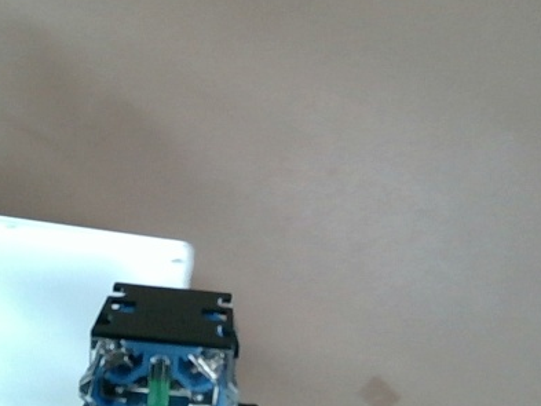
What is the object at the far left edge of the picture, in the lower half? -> It is a flat, bright white object with a rounded corner, only partly in view.
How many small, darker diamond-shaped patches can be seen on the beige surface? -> Just one
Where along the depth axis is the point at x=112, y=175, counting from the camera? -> 478 millimetres
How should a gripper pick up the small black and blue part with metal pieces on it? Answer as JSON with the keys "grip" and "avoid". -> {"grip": "hold the solid body gently from opposite sides", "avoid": "squeezing or bending the exposed metal pieces"}
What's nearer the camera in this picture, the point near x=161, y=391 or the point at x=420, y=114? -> The point near x=161, y=391
